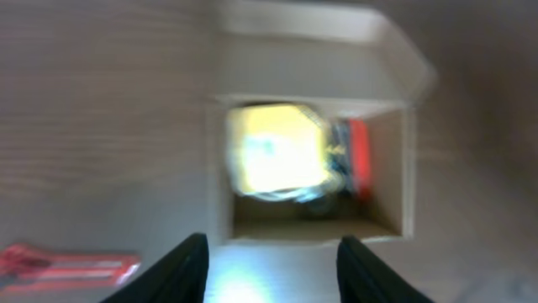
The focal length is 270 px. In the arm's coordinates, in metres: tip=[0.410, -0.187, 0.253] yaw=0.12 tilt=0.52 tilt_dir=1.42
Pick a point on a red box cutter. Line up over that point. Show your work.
Red box cutter: at (36, 269)
Spot straight below the gripper: (239, 186)
Error right in the image ≈ -0.239 m
Error up in the image ≈ -0.101 m
Image right, in the arm's axes = (cos(yaw), sin(yaw)) = (cos(0.12), sin(0.12)) = (0.993, 0.120)
Image up, in the arm's axes = (-sin(yaw), cos(yaw)) = (-0.120, 0.993)
Move = error right · image right + error up · image up = -0.239 · (0.993, 0.120) + (-0.101) · (-0.120, 0.993) = (-0.225, -0.129) m
Goal = tip + move = (0.410, -0.187) + (-0.225, -0.129) = (0.185, -0.316) m
Length of the move = √((-0.225)² + (-0.129)²) = 0.259 m
Lined up before the move (within 0.02 m)? 0.259 ≥ 0.02, so no
